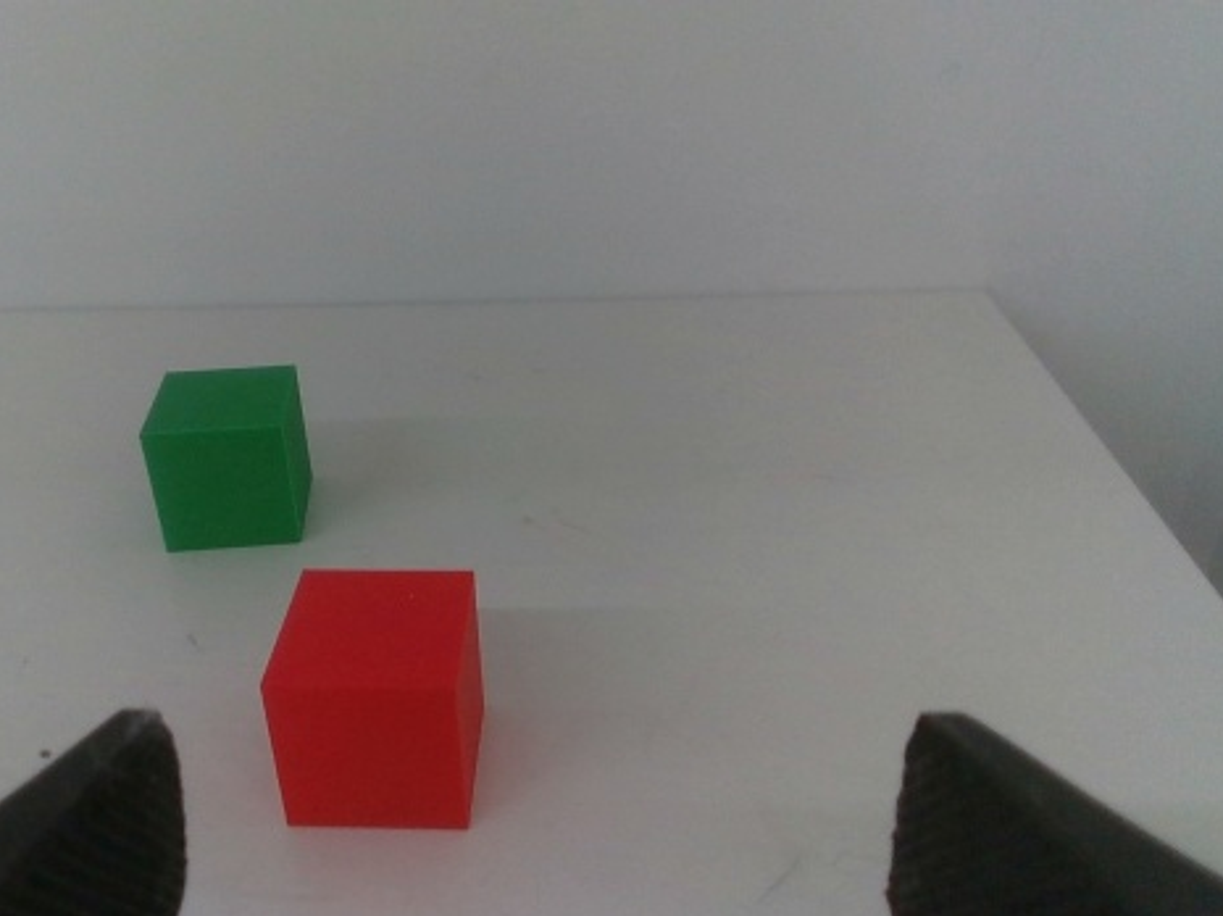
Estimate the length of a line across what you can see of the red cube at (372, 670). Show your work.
Physical size: about 6.8 cm
Endpoints: (372, 572), (372, 827)
Size in pixels = 827 - 572 = 255 px
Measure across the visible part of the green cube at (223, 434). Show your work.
Physical size: about 6.7 cm
Endpoints: (218, 368), (233, 546)
Size in pixels = sqrt((233 - 218)^2 + (546 - 368)^2) = 179 px
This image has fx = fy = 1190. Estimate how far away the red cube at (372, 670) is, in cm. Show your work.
Depth = focal length * physical size / size in pixels = 1190 * 6.8 / 255 = 31.7 cm
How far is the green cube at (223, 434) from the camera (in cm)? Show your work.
Depth = focal length * physical size / size in pixels = 1190 * 6.7 / 179 = 44.5 cm
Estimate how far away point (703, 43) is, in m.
0.57
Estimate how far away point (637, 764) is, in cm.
33.9
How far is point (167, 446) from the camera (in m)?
0.41
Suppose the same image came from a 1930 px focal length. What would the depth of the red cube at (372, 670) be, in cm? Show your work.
Depth = focal length * physical size / size in pixels = 1930 * 6.8 / 255 = 51.5 cm
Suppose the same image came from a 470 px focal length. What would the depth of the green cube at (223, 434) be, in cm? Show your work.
Depth = focal length * physical size / size in pixels = 470 * 6.7 / 179 = 17.6 cm
